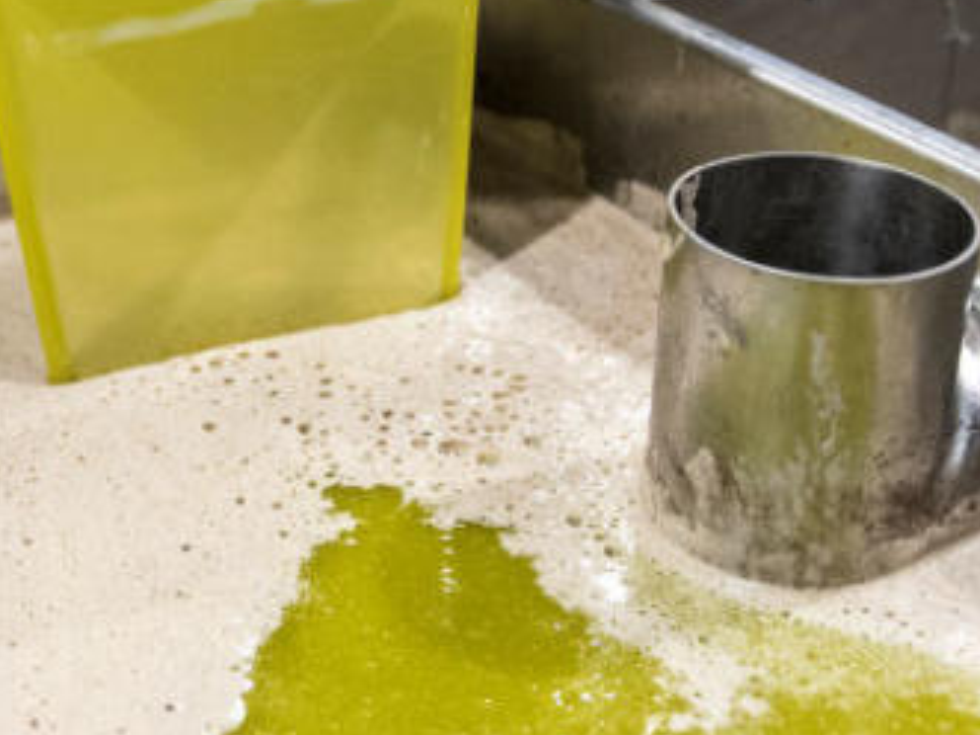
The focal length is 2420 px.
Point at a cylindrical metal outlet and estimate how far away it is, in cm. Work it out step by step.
Pixel: (806, 363)
Opposite edges: (777, 582), (833, 158)
Span in the image = √((833 − 777)² + (582 − 158)²) = 428 px
Real span ≈ 14.4 cm
Depth = focal length × real span / span in the image = 2420 × 14.4 / 428 = 81.4 cm
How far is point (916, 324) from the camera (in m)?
0.782
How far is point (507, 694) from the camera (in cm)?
78.5
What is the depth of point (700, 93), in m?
0.963
